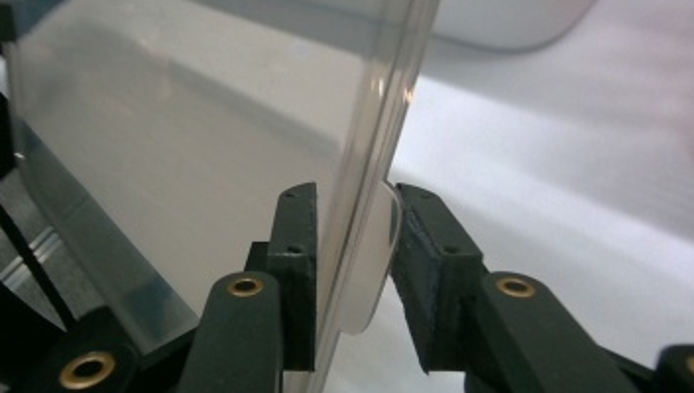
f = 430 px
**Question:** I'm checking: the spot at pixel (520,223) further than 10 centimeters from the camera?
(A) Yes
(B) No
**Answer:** A

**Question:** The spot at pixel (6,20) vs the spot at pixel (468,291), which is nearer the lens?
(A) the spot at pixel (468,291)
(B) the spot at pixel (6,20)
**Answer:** A

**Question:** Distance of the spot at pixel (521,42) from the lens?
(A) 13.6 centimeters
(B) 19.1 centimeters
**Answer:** B

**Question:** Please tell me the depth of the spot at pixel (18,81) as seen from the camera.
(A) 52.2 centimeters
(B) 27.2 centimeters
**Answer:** B

